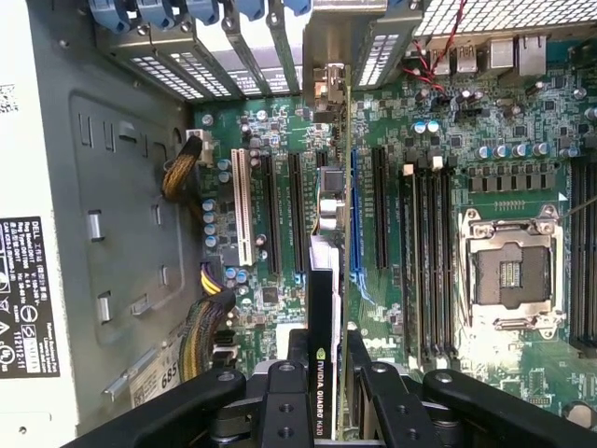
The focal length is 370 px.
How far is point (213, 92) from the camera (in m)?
0.25
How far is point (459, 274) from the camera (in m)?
0.28
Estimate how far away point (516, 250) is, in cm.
27.1
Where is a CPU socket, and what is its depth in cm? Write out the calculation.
Position in the image: (510, 263)
Edges: (510, 220), (512, 329)
Size in pixels = sqrt((512 - 510)**2 + (329 - 220)**2) = 109 px
Actual size ~ 8.3 cm
Distance = focal length * actual size / size in pixels = 370 * 8.3 / 109 = 28.2 cm
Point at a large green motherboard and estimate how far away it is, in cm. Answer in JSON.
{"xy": [449, 186], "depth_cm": 26.4}
